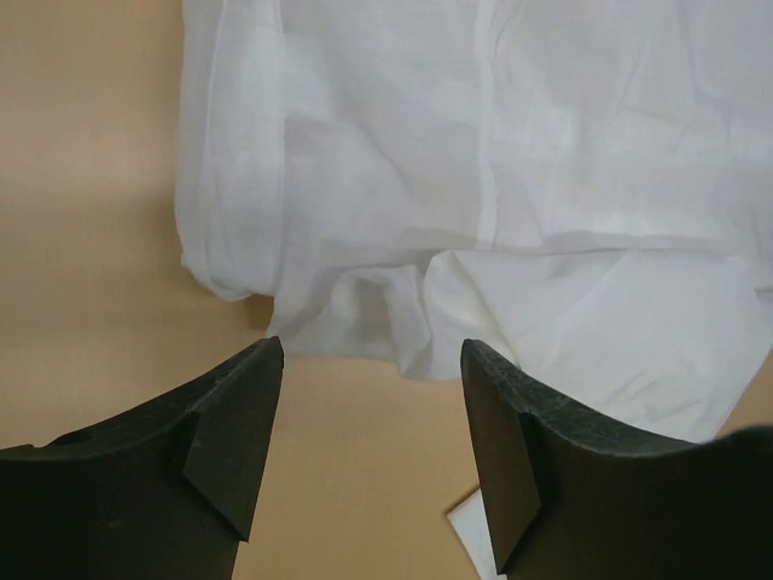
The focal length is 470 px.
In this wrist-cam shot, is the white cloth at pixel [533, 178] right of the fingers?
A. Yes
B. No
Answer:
A
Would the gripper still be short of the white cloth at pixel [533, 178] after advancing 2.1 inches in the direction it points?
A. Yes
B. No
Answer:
A
